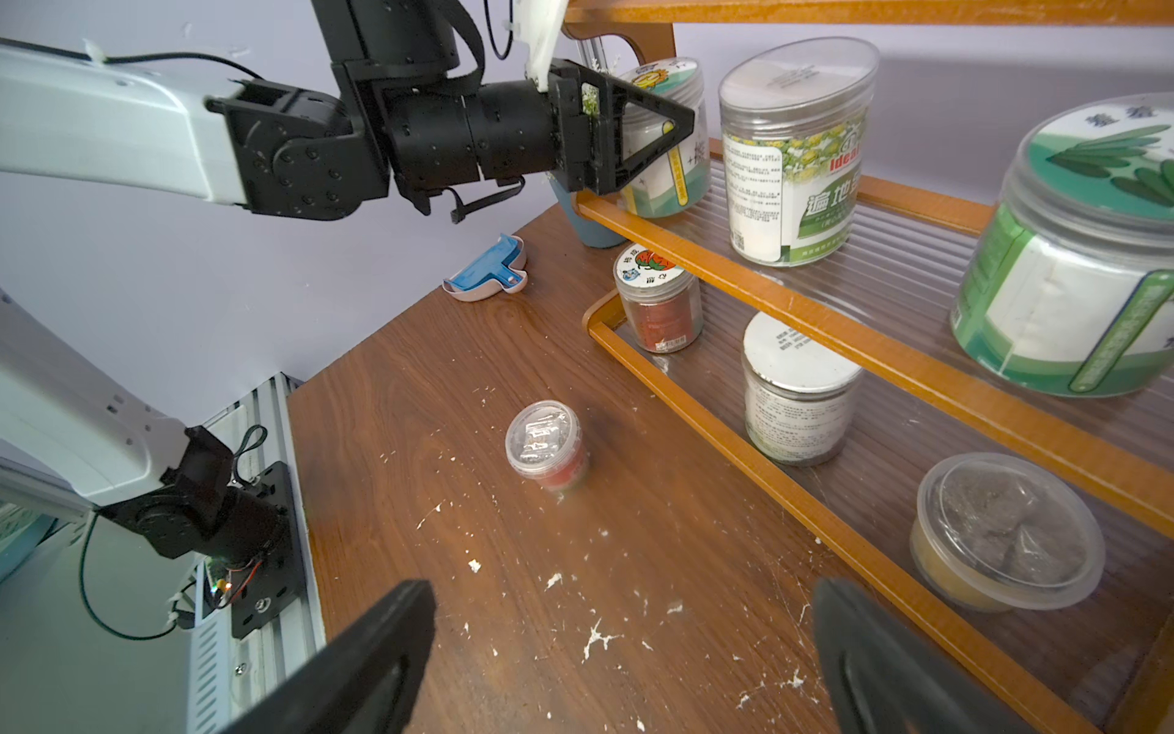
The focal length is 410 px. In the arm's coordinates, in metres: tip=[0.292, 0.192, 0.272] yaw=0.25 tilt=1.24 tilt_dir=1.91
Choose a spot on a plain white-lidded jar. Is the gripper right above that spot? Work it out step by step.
Plain white-lidded jar: pixel (797, 395)
Going straight down, the gripper lands at: (701, 728)
Gap right in the image ≈ 0.098 m
Gap up in the image ≈ 0.154 m
Image right, in the arm's axes = (cos(yaw), sin(yaw)) = (cos(0.25), sin(0.25)) = (0.969, 0.247)
Image up, in the arm's axes = (-sin(yaw), cos(yaw)) = (-0.247, 0.969)
Move = gap right × image right + gap up × image up = 0.098 × (0.969, 0.247) + 0.154 × (-0.247, 0.969) = (0.057, 0.173) m
Goal = tip + move = (0.292, 0.192) + (0.057, 0.173) = (0.349, 0.365) m
Length of the move = √(0.057² + 0.173²) = 0.182 m
Lined up (within 0.02 m)? 0.182 ≥ 0.02, so no
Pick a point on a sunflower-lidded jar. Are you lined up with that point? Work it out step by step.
Sunflower-lidded jar: pixel (664, 74)
Going straight down, the gripper lands at: (701, 728)
Gap right in the image ≈ 0.044 m (measured parallel to the ground, though from here the point appears left of the landing spot)
Gap up in the image ≈ 0.335 m
Image right, in the arm's axes = (cos(yaw), sin(yaw)) = (cos(0.25), sin(0.25)) = (0.969, 0.247)
Image up, in the arm's axes = (-sin(yaw), cos(yaw)) = (-0.247, 0.969)
Move = gap right × image right + gap up × image up = 0.044 × (0.969, 0.247) + 0.335 × (-0.247, 0.969) = (-0.040, 0.335) m
Goal = tip + move = (0.292, 0.192) + (-0.040, 0.335) = (0.252, 0.527) m
Length of the move = √((-0.040)² + 0.335²) = 0.337 m
Lined up (within 0.02 m)? 0.337 ≥ 0.02, so no
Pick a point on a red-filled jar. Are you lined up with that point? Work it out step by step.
Red-filled jar: pixel (661, 297)
Going straight down, the gripper lands at: (701, 728)
Gap right in the image ≈ 0.016 m (measured parallel to the ground, though from here the point appears left of the landing spot)
Gap up in the image ≈ 0.296 m
Image right, in the arm's axes = (cos(yaw), sin(yaw)) = (cos(0.25), sin(0.25)) = (0.969, 0.247)
Image up, in the arm's axes = (-sin(yaw), cos(yaw)) = (-0.247, 0.969)
Move = gap right × image right + gap up × image up = 0.016 × (0.969, 0.247) + 0.296 × (-0.247, 0.969) = (-0.058, 0.291) m
Goal = tip + move = (0.292, 0.192) + (-0.058, 0.291) = (0.234, 0.483) m
Length of the move = √((-0.058)² + 0.291²) = 0.297 m
Lined up (within 0.02 m)? 0.297 ≥ 0.02, so no
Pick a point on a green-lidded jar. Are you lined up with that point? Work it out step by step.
Green-lidded jar: pixel (1074, 254)
Going straight down, the gripper lands at: (701, 728)
Gap right in the image ≈ 0.172 m
Gap up in the image ≈ 0.106 m
Image right, in the arm's axes = (cos(yaw), sin(yaw)) = (cos(0.25), sin(0.25)) = (0.969, 0.247)
Image up, in the arm's axes = (-sin(yaw), cos(yaw)) = (-0.247, 0.969)
Move = gap right × image right + gap up × image up = 0.172 × (0.969, 0.247) + 0.106 × (-0.247, 0.969) = (0.140, 0.145) m
Goal = tip + move = (0.292, 0.192) + (0.140, 0.145) = (0.432, 0.337) m
Length of the move = √(0.140² + 0.145²) = 0.202 m
Lined up (within 0.02 m)? 0.202 ≥ 0.02, so no
